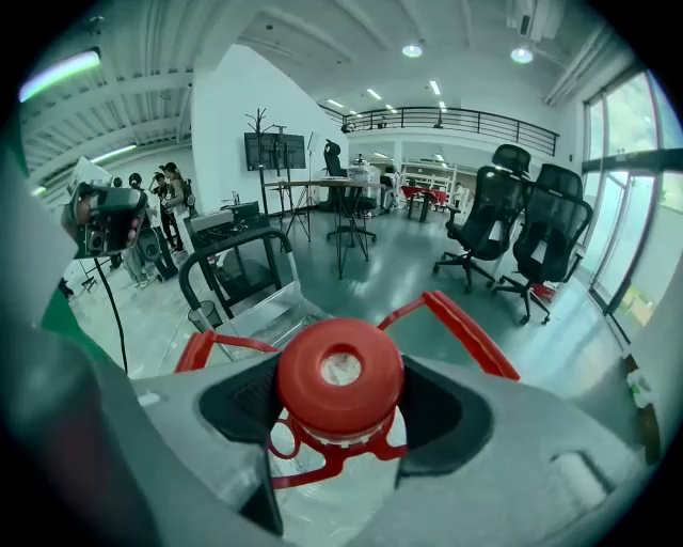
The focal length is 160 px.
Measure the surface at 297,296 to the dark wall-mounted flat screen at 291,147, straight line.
3.17 m

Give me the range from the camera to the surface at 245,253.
1.74 m

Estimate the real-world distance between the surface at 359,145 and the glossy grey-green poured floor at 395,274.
6.41 m

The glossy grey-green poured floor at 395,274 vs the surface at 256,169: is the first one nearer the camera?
yes

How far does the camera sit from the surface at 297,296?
0.91 m

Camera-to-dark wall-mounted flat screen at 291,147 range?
2.56 m

